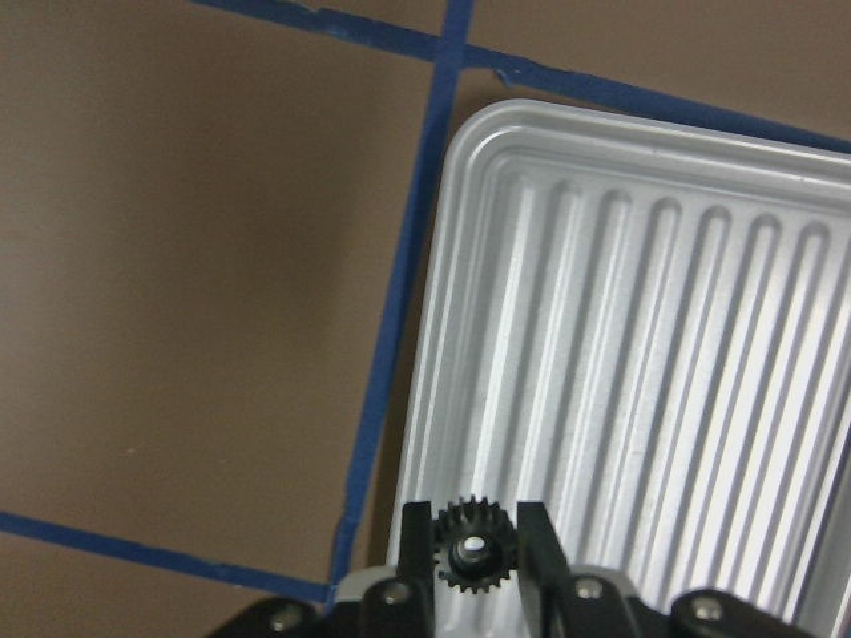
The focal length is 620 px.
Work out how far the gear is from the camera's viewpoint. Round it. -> It's 15 cm away.
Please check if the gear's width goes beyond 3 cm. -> No
